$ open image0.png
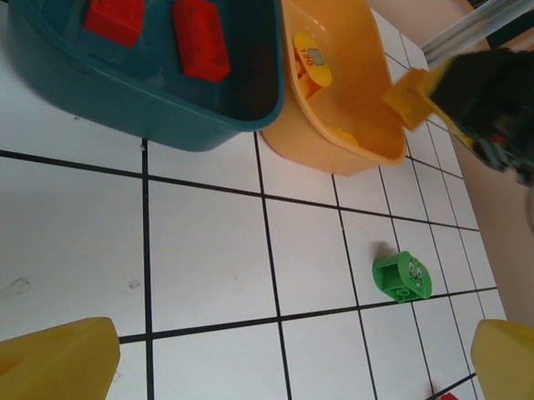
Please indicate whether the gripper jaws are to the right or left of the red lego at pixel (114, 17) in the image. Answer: right
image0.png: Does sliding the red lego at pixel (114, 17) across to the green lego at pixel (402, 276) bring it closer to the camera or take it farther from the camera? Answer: farther
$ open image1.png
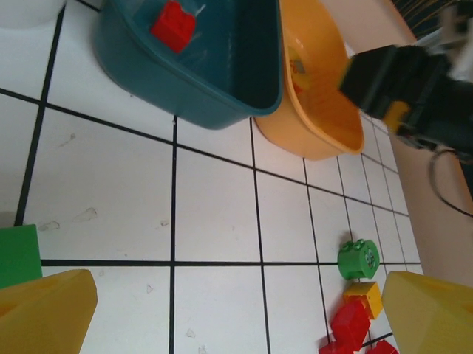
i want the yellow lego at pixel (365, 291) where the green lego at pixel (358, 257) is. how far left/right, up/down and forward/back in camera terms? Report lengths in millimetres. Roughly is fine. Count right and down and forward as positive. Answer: -4, -39, 10
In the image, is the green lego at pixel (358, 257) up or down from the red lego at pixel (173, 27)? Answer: down
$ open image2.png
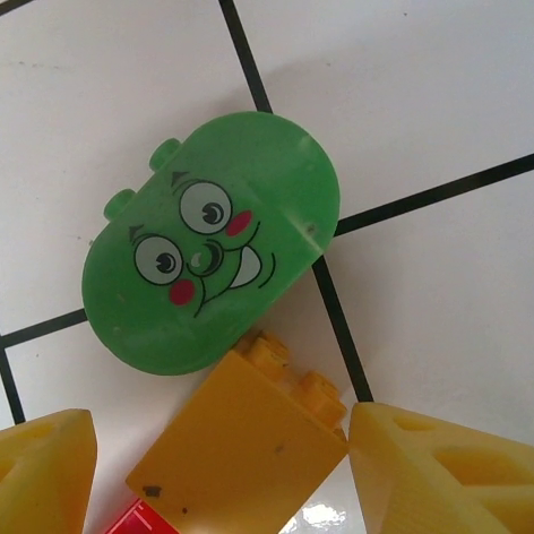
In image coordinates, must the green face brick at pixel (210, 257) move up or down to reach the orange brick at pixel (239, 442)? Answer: down
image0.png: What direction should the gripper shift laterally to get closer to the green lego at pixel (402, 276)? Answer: right
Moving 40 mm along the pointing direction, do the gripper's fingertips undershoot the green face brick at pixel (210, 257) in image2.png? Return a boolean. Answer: False
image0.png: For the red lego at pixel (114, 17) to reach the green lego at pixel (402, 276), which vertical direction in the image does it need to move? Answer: down
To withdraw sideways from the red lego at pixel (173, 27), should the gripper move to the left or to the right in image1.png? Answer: right
